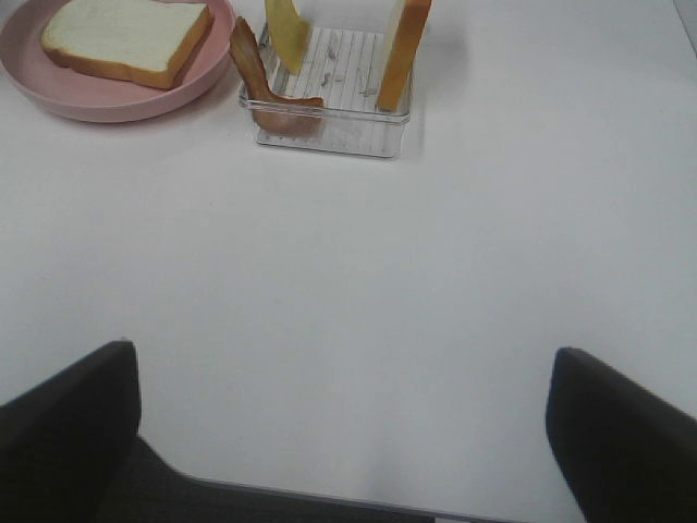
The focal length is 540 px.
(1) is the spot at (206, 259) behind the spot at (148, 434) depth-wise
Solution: yes
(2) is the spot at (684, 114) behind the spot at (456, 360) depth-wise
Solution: yes
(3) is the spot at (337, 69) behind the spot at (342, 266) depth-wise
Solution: yes
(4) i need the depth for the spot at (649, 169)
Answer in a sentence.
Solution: Relative to the camera, the spot at (649, 169) sits at a depth of 44.8 centimeters.
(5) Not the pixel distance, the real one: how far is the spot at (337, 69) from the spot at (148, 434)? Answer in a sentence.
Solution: distance from the spot at (337, 69) to the spot at (148, 434) is roughly 35.1 centimeters
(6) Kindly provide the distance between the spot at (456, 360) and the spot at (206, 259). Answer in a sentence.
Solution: The distance of the spot at (456, 360) from the spot at (206, 259) is about 18.5 centimeters.
